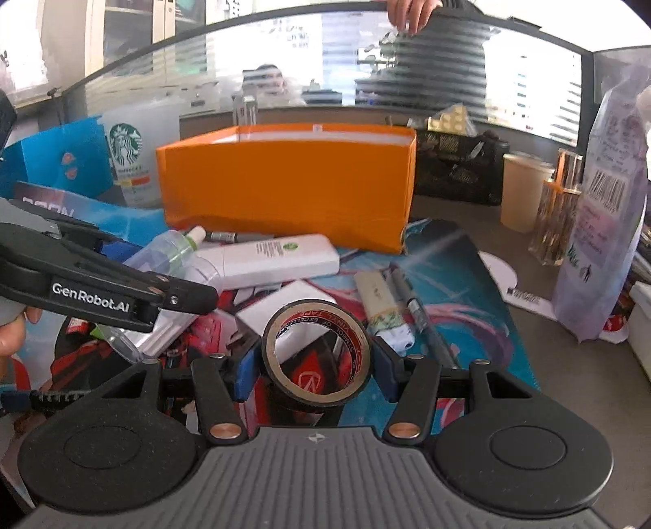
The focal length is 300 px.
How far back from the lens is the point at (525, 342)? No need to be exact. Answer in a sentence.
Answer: Seen from the camera, the point at (525, 342) lies at a depth of 17 cm.
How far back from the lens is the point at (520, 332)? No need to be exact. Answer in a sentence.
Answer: Seen from the camera, the point at (520, 332) lies at a depth of 18 cm.
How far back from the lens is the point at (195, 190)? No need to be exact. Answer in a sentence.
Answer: Seen from the camera, the point at (195, 190) lies at a depth of 31 cm.
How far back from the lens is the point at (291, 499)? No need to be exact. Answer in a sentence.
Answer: Seen from the camera, the point at (291, 499) lies at a depth of 4 cm.
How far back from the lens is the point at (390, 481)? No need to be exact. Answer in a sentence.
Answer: Seen from the camera, the point at (390, 481) lies at a depth of 4 cm.
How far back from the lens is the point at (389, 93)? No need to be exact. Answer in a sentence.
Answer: Seen from the camera, the point at (389, 93) lies at a depth of 47 cm.
